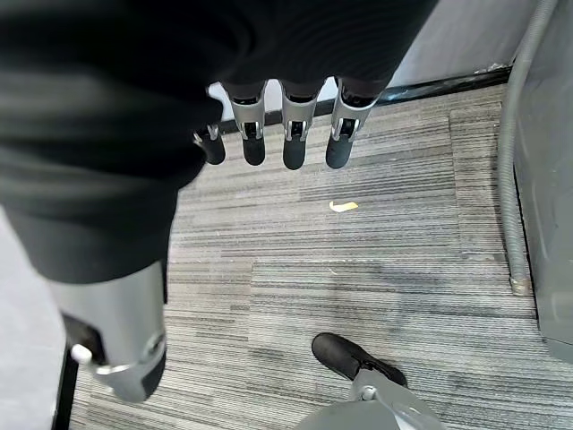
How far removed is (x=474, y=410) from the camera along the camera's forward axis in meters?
0.515

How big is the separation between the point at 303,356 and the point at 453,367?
0.292 metres

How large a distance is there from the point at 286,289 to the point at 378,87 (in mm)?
620

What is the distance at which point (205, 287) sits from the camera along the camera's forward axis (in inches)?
30.54

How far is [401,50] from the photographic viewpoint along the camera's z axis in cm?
8.2

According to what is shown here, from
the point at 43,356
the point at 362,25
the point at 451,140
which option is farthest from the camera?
the point at 43,356

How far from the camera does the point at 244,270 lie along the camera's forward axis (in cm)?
74.3

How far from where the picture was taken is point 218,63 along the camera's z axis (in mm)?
61

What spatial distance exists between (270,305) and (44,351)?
60.8cm

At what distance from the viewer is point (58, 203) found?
0.174 feet

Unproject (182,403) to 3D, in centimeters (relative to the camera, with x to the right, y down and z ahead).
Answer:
(-22.8, 44.2, 72.0)

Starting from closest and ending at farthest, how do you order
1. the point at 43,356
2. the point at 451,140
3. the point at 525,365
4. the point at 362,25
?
the point at 362,25 < the point at 525,365 < the point at 451,140 < the point at 43,356

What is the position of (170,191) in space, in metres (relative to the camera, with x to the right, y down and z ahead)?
(-0.024, -0.009, 0.066)

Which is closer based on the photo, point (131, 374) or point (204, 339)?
point (131, 374)

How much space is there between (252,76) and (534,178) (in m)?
0.665

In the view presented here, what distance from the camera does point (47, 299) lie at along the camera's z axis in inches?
29.59

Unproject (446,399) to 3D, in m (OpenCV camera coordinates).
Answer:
(0.326, 0.321, 0.532)

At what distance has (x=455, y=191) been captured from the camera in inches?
23.98

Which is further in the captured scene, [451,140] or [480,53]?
[451,140]

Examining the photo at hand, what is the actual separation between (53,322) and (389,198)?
36.15 inches

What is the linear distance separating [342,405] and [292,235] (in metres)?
0.479

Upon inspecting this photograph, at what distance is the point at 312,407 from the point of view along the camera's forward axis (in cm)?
61.0

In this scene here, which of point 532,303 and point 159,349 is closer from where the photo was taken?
point 159,349
